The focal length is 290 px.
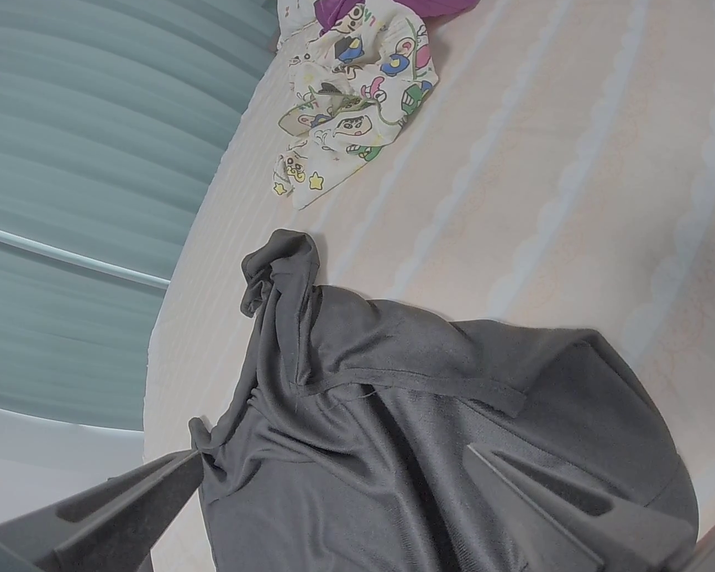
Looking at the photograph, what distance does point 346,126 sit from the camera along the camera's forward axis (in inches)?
11.95

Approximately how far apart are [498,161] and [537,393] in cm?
16.0

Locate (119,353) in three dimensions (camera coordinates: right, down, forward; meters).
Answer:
(-1.627, 0.439, 1.528)

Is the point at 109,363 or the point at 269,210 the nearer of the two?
the point at 269,210

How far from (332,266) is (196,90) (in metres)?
1.472

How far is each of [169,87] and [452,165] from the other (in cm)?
154.3

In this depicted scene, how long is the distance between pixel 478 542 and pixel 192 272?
0.967 meters

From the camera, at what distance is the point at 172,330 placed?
33.89 inches

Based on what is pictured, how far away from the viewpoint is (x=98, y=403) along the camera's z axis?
157.0 centimetres

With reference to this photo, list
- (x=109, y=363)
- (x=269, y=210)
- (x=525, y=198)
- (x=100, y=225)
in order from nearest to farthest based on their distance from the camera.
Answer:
(x=525, y=198)
(x=269, y=210)
(x=100, y=225)
(x=109, y=363)

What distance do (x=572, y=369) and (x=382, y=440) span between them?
0.129 metres

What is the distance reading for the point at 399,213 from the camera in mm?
252

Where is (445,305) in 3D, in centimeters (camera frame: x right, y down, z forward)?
(6.1, 1.3, 19.6)

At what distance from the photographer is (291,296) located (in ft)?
0.942

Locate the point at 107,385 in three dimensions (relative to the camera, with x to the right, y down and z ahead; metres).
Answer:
(-1.847, 0.714, 1.570)

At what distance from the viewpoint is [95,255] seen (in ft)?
3.966

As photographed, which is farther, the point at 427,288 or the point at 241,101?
the point at 241,101

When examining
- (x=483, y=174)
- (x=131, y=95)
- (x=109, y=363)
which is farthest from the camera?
(x=109, y=363)

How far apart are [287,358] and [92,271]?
5.641ft

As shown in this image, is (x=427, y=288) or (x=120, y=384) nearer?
(x=427, y=288)

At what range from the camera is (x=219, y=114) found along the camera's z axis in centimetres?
125.2

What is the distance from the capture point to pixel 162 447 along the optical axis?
631 millimetres

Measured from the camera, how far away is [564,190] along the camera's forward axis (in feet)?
0.512
